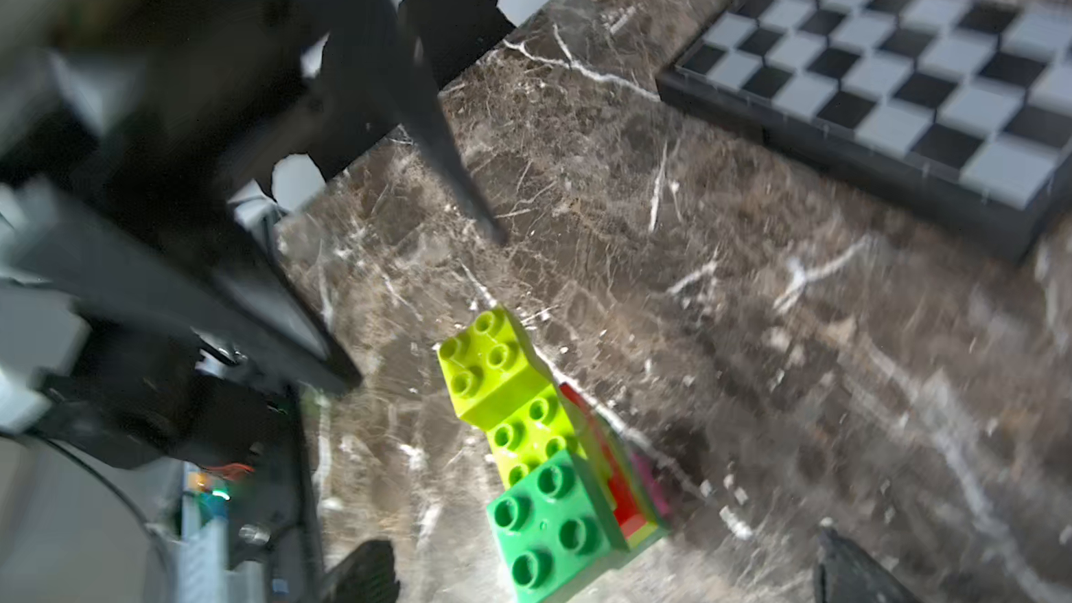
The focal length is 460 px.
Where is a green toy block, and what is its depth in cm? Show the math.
Position in the image: (550, 518)
Edges: (503, 556), (608, 506)
Apparent size = sqrt((608 - 503)^2 + (556 - 506)^2) = 116 px
Real size: about 3.3 cm
Depth = focal length * real size / apparent size = 460 * 3.3 / 116 = 13.1 cm
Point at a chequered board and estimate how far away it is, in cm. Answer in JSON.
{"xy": [971, 88], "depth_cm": 27.9}
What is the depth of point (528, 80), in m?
0.509
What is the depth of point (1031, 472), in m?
0.213
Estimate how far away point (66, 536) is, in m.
0.437
